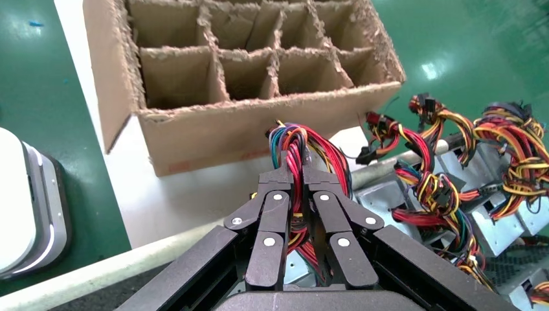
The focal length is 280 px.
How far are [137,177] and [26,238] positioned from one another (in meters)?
0.468

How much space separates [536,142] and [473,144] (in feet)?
0.221

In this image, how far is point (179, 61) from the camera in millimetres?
364

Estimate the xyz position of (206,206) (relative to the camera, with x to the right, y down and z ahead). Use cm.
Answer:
(-13.9, 9.5, 55.7)

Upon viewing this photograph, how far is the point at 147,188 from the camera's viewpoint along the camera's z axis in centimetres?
53.4

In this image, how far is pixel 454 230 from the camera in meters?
0.307

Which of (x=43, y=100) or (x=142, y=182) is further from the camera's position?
(x=43, y=100)

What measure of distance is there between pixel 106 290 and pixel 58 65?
1359 millimetres

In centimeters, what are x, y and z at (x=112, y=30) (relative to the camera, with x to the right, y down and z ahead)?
(-18.7, -14.6, 31.9)

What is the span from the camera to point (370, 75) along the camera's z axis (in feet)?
1.606

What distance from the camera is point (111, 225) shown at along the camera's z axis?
115.6 centimetres

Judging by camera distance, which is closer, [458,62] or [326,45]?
[326,45]

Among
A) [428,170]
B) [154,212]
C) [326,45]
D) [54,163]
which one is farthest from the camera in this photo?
[54,163]

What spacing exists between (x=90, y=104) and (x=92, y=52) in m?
0.194

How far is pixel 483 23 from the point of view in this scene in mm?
2565

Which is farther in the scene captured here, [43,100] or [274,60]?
[43,100]

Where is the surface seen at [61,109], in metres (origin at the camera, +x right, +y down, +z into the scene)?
(-0.931, -0.212, 1.206)

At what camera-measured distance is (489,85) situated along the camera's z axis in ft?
7.682

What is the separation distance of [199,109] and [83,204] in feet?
3.641

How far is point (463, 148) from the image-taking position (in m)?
0.410

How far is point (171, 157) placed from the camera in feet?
1.310

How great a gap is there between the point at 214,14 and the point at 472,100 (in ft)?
8.077

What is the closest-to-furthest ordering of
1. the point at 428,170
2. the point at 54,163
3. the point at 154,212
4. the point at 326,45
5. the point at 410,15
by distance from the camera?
1. the point at 428,170
2. the point at 326,45
3. the point at 154,212
4. the point at 54,163
5. the point at 410,15
